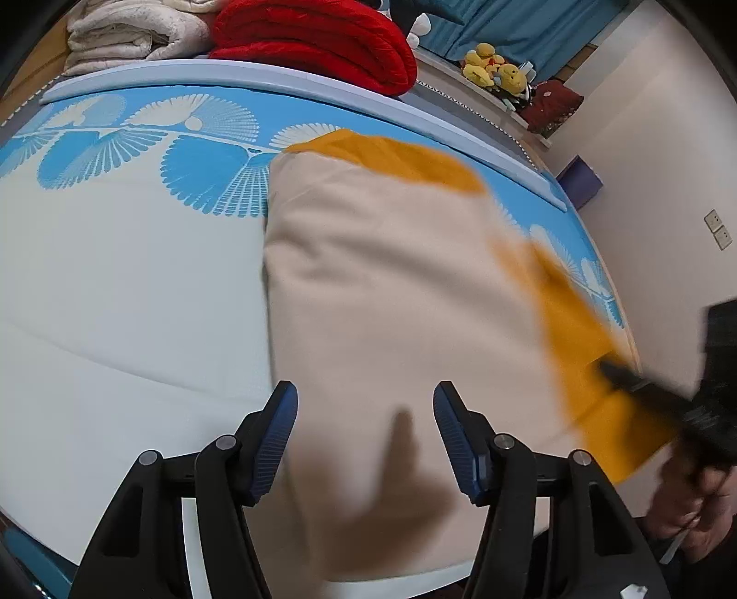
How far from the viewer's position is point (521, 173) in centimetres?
79.3

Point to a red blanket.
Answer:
[322, 41]

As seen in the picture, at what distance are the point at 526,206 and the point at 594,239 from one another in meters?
0.818

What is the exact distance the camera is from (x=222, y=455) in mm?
66

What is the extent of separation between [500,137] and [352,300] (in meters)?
1.319

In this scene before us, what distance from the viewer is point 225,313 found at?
225 mm

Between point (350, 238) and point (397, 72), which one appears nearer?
point (350, 238)

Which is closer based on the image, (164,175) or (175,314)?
(175,314)

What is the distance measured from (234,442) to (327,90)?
69.5 centimetres

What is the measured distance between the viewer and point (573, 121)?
0.931 metres

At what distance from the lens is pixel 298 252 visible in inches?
8.25

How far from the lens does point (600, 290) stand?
2.331 feet

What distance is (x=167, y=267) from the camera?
0.218m

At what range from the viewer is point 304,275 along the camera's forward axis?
0.657 ft

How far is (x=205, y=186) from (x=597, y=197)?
167.8 cm

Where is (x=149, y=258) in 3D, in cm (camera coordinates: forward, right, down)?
(21.3, -21.2, -5.3)

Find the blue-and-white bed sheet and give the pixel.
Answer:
[115, 300]

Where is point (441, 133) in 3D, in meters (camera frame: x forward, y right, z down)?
(0.638, 0.204, -0.483)

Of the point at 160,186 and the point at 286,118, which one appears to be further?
the point at 286,118
